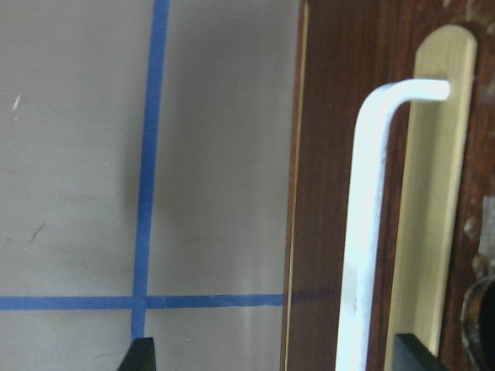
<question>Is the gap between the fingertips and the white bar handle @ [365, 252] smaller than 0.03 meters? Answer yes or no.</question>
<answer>no</answer>
